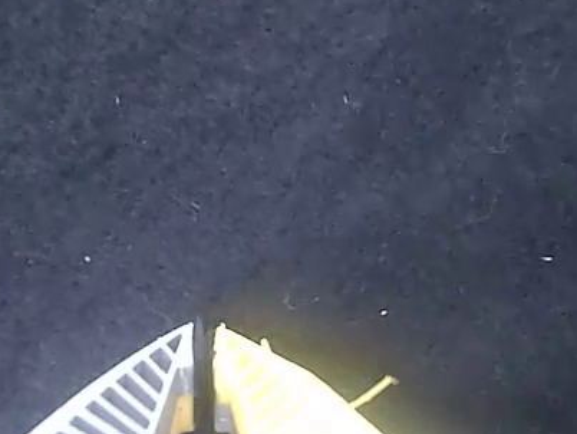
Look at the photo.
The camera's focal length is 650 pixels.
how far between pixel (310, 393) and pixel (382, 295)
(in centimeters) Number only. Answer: 2.7
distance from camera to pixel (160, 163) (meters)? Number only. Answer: 0.121
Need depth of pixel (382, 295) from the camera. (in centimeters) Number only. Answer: 12.1
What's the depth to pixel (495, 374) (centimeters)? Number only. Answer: 12.0
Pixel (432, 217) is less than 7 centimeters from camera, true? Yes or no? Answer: No
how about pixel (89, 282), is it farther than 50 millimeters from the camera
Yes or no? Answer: Yes
